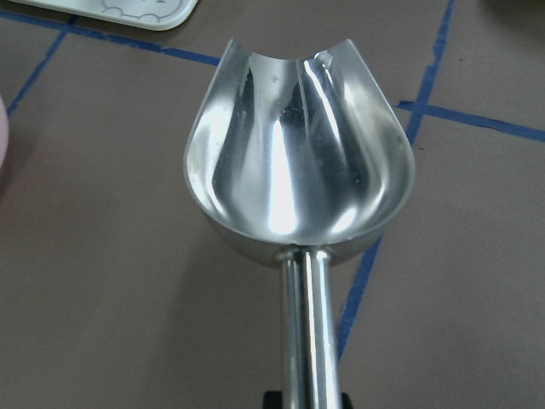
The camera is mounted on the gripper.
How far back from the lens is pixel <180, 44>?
about 406 millimeters
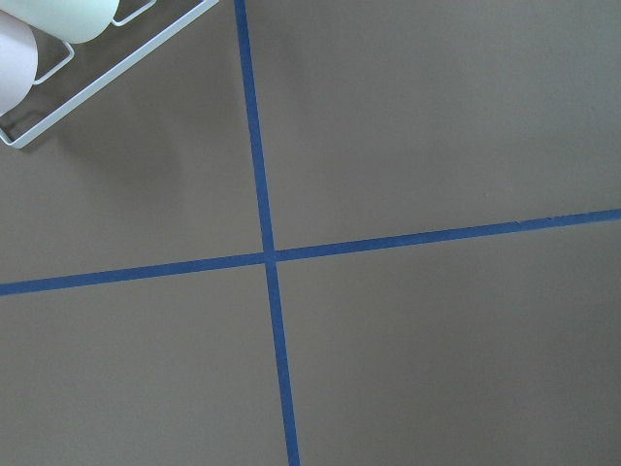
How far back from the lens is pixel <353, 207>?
about 401 millimeters
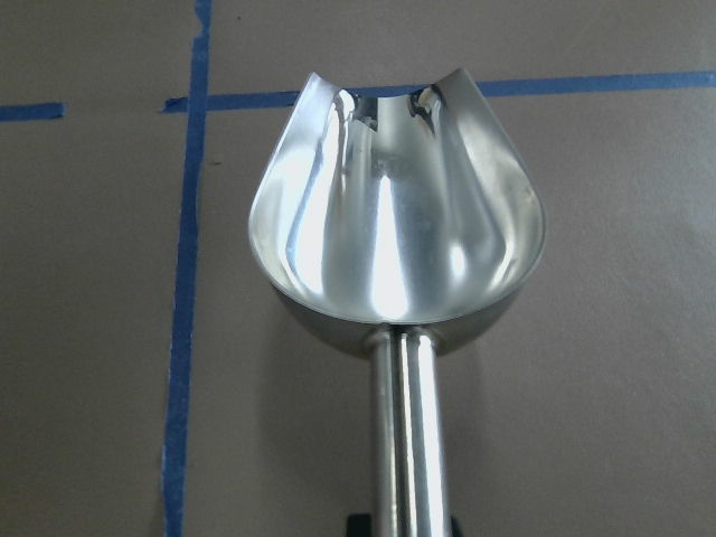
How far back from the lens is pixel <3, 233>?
about 257 millimeters
